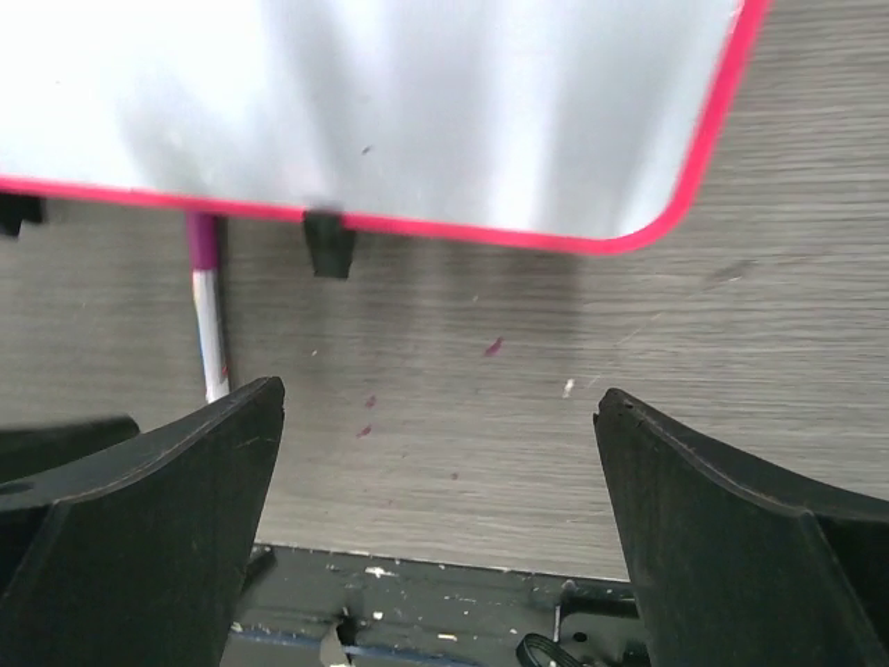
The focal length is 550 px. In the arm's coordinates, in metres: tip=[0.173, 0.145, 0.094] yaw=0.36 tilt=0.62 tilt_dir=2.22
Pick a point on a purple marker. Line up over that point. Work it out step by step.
Purple marker: pixel (202, 223)
Going straight down, the gripper lands at: (479, 323)
Gap right in the image ≈ -0.115 m
Gap up in the image ≈ 0.040 m
Image right, in the arm's axes = (cos(yaw), sin(yaw)) = (cos(0.36), sin(0.36)) = (0.936, 0.352)
Image up, in the arm's axes = (-sin(yaw), cos(yaw)) = (-0.352, 0.936)
Move = gap right × image right + gap up × image up = -0.115 × (0.936, 0.352) + 0.040 × (-0.352, 0.936) = (-0.122, -0.003) m
Goal = tip + move = (0.173, 0.145) + (-0.122, -0.003) = (0.051, 0.142) m
Length of the move = √((-0.122)² + (-0.003)²) = 0.122 m
Lined up before the move (within 0.02 m)? 0.122 ≥ 0.02, so no
